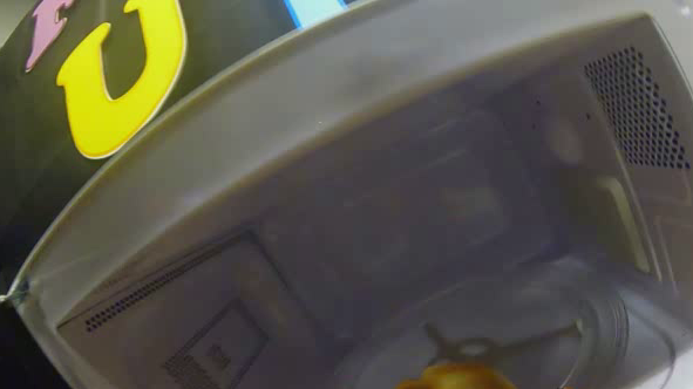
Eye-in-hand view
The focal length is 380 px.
If I'm looking through this camera, how far away is point (386, 239)? Report lengths in cm. Roughly is fine. Write numbers in words. Answer: thirty-seven centimetres
Say which is more distant from the camera: point (650, 143) or point (164, 66). Answer: point (164, 66)
Estimate depth: point (688, 362). Report lengths in cm. Roughly is fine. Write numbers in words. Answer: eleven centimetres
